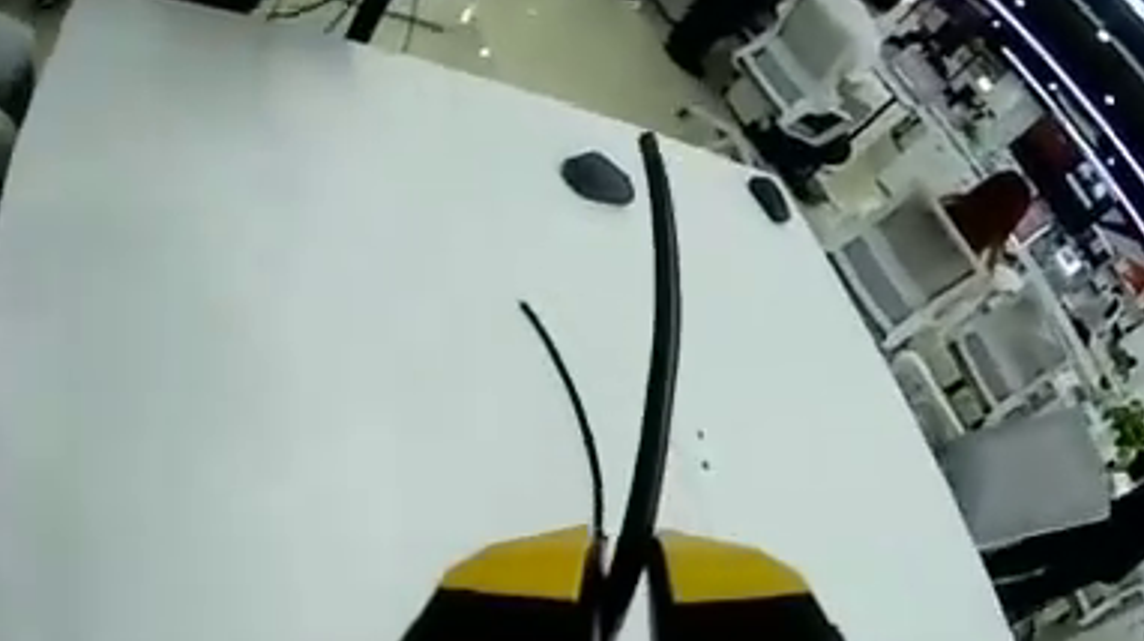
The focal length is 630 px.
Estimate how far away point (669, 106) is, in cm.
314.4
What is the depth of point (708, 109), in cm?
341.1
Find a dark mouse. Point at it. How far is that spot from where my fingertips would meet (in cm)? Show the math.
Where the fingertips would meet: at (650, 543), depth ~ 12.5 cm
Dark mouse: at (591, 172), depth ~ 73.1 cm
Ahead = object depth - fingertip depth = 73.1 - 12.5 = 60.6 cm
Right of the fingertips ~ -5.1 cm
Down from the fingertips ~ -15.8 cm
Total distance = sqrt(ahead**2 + right**2 + down**2) = sqrt(60.6**2 + (-5.1)**2 + (-15.8)**2) = 62.8 cm
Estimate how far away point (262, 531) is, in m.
0.295
